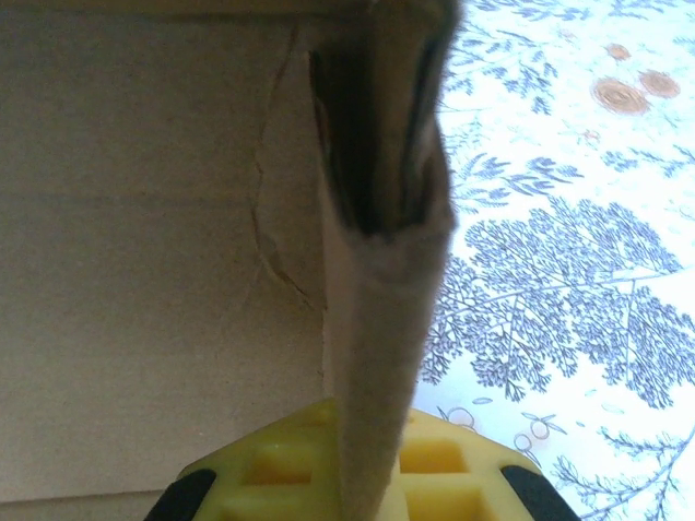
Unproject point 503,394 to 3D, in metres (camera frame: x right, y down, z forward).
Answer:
(0.060, 0.052, 0.164)

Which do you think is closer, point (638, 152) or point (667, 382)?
point (667, 382)

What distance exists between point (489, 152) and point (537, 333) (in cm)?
10.6

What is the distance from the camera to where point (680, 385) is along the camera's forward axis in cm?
17.4

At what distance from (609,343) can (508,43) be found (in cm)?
22.0

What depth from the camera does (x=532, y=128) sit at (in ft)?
0.816

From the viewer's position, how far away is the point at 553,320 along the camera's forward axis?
0.183 m

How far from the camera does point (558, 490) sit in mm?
148

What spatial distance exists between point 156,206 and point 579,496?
0.540 feet

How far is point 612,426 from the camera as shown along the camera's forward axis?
0.531 feet

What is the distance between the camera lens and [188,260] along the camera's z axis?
0.082 m

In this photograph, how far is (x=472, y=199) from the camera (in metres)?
0.215

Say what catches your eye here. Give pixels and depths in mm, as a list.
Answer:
- box floor (140, 216): 75 mm

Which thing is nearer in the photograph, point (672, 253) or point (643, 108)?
point (672, 253)

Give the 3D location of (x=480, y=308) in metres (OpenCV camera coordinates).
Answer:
(0.057, 0.021, 0.183)

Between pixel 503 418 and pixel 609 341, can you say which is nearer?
pixel 503 418

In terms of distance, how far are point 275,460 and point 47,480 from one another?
0.100 m

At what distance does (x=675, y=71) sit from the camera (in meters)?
0.299
